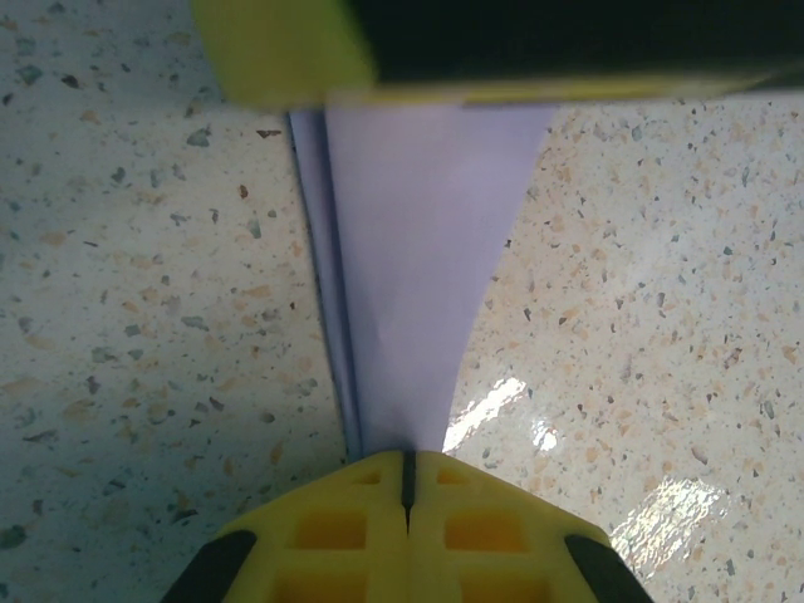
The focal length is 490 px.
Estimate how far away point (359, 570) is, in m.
0.06
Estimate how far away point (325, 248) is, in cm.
9.3
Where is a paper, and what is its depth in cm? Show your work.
Position in the image: (415, 189)
Edges: (420, 106), (448, 411)
Apparent size = √((448 − 420)² + (411 − 106)²) = 306 px
True size ≈ 6.2 cm
Distance from the camera = focal length × true size / apparent size = 490 × 6.2 / 306 = 9.9 cm
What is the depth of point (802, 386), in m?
0.13
